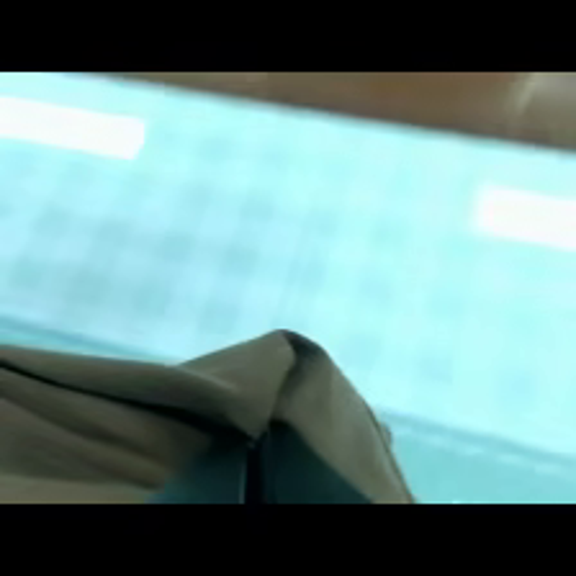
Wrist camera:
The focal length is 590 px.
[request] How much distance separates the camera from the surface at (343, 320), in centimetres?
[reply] 62.2
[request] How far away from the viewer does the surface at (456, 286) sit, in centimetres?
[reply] 62.6
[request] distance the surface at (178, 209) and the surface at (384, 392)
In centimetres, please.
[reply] 31.3
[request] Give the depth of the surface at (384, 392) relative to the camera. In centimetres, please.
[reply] 58.6
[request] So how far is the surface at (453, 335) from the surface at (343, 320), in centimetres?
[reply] 11.3
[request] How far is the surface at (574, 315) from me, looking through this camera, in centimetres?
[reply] 60.2
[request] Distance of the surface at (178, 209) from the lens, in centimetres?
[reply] 68.9
